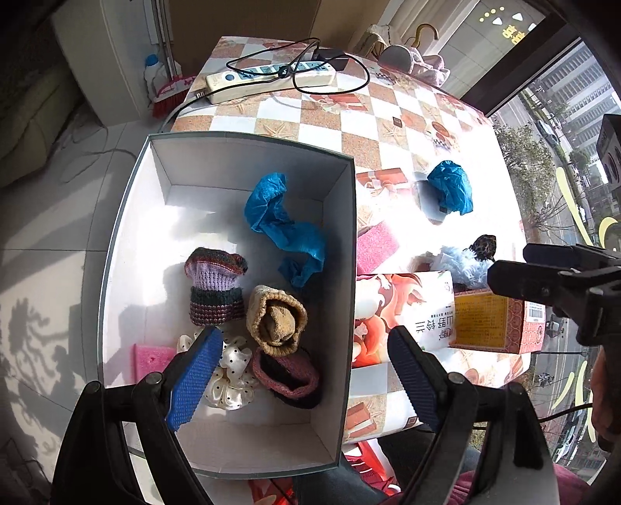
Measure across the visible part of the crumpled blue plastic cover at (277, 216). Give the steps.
Actual size ≈ 9.7 cm
Endpoints: (256, 184), (315, 273)
Apparent size = √((315 − 256)² + (273 − 184)²) = 107 px
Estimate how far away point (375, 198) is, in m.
0.316
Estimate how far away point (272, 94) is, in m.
0.317
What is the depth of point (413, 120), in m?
0.375
